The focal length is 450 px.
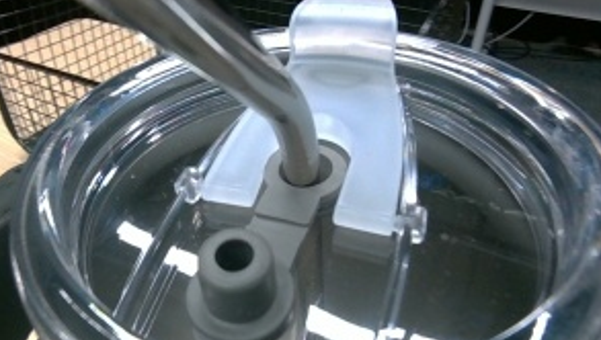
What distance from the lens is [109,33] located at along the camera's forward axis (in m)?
0.607

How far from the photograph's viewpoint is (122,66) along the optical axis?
1.752ft

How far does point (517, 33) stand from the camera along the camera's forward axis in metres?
2.080

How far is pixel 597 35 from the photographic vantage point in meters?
2.021

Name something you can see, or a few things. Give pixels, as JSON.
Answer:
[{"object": "clear lid", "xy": [329, 203]}]

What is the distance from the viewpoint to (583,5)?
1703 mm

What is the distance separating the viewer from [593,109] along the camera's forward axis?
1.694 m

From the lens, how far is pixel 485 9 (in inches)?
71.62
